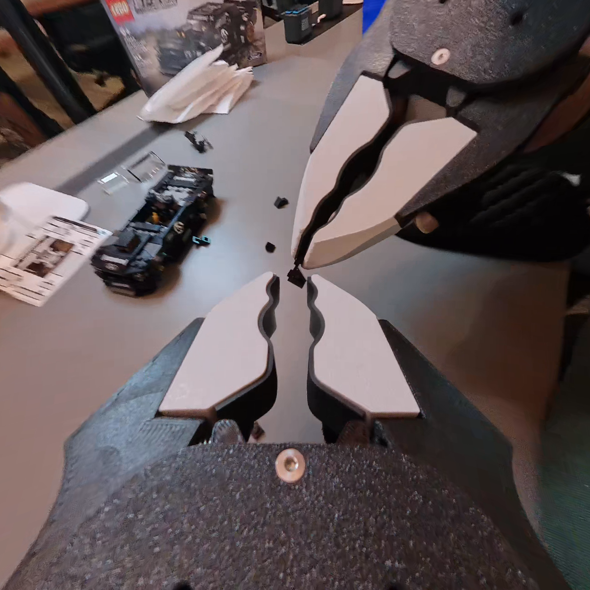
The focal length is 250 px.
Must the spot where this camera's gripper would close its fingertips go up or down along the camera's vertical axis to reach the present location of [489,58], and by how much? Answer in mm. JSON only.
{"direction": "up", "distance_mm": 77}

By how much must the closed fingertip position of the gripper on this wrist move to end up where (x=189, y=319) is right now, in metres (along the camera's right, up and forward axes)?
(-0.096, -0.032, 0.086)

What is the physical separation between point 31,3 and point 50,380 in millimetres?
1697

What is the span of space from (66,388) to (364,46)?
0.31m

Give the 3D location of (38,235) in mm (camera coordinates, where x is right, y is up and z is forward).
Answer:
(-306, 71, 296)

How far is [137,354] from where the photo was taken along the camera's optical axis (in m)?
0.22

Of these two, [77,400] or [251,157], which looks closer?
[77,400]

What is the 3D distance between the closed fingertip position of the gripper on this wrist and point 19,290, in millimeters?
313

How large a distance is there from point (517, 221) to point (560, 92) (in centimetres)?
18.0

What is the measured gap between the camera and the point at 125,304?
24.5cm

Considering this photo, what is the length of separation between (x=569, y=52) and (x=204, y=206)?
0.948 ft

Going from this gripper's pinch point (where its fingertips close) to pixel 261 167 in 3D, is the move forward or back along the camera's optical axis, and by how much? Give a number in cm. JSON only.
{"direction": "forward", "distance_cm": 20.0}

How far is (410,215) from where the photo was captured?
10.9 centimetres

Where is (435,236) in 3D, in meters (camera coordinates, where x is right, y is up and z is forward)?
(0.134, 0.056, 0.237)

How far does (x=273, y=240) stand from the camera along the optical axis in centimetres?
27.0

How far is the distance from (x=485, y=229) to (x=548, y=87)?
167 millimetres

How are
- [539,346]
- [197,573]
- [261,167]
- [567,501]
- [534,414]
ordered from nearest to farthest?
1. [197,573]
2. [567,501]
3. [534,414]
4. [539,346]
5. [261,167]

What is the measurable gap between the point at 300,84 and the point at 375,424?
1.969ft

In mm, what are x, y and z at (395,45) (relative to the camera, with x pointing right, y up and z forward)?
(44, 109, 108)

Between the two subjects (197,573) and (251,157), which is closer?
(197,573)

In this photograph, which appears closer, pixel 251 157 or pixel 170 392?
pixel 170 392

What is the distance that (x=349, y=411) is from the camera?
0.213 feet

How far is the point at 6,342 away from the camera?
0.768 ft

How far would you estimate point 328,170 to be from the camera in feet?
0.41

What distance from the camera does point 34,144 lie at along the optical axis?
1.87m

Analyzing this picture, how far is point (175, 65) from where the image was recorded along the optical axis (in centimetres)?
48.1

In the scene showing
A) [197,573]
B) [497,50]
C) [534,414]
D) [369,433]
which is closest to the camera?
[197,573]
